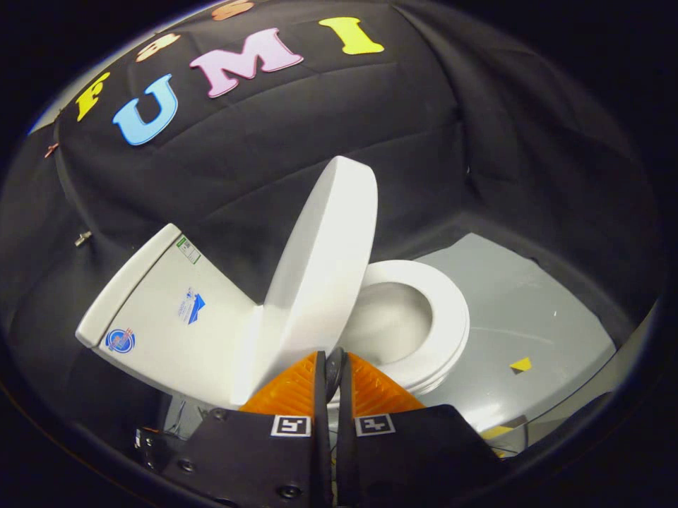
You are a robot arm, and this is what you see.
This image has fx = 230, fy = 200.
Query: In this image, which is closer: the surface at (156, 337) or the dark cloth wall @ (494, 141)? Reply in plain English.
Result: Measured from the camera, the closer of the surface at (156, 337) and the dark cloth wall @ (494, 141) is the surface at (156, 337).
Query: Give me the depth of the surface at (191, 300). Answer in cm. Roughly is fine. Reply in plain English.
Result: The surface at (191, 300) appears at a camera distance of 35 centimetres.
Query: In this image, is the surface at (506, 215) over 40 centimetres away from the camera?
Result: yes
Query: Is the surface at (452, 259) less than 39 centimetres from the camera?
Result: no
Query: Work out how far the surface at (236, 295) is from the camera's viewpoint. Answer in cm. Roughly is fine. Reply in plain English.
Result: In camera coordinates, the surface at (236, 295) has a depth of 45 centimetres.
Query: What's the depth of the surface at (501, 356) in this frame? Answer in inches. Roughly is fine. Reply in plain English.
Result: Seen from the camera, the surface at (501, 356) lies at a depth of 17 inches.
